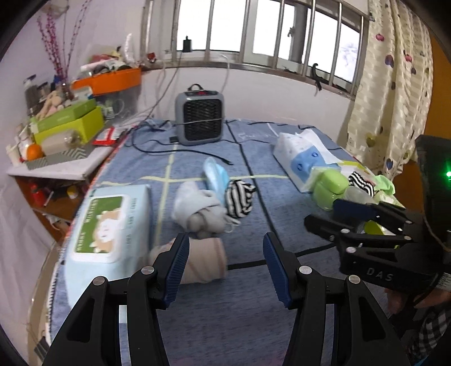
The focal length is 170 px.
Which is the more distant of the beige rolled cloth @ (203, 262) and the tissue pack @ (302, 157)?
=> the tissue pack
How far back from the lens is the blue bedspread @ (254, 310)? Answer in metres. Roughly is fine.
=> 0.15 metres
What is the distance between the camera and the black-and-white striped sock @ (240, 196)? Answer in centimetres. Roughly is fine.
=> 23 centimetres
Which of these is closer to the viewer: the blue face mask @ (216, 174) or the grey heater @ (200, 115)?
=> the blue face mask
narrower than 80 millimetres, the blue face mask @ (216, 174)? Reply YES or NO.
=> YES
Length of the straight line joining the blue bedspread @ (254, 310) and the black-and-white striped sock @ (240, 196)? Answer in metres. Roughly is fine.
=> 0.14 metres
